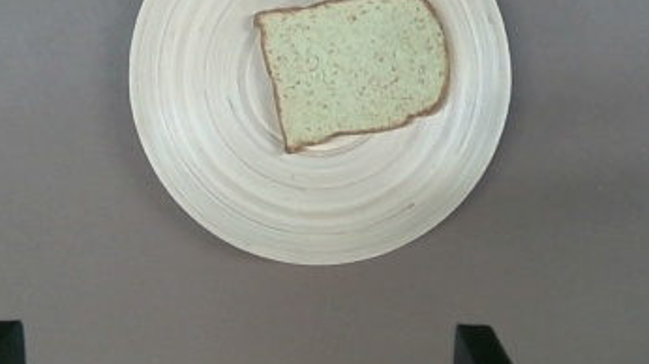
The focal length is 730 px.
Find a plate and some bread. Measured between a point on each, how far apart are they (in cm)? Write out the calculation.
Plate: at (351, 197), depth ≈ 61.7 cm
Bread: at (357, 64), depth ≈ 59.2 cm
Difference across the image ≈ 11.2 cm
Depth difference = 61.7 - 59.2 = 2.5 cm
Straight-line distance = sqrt(difference across the image^2 + depth difference^2) = sqrt(11.2^2 + 2.5^2) = 11.5 cm
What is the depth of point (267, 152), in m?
0.62
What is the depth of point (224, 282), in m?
0.63
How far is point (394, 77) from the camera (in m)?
0.59
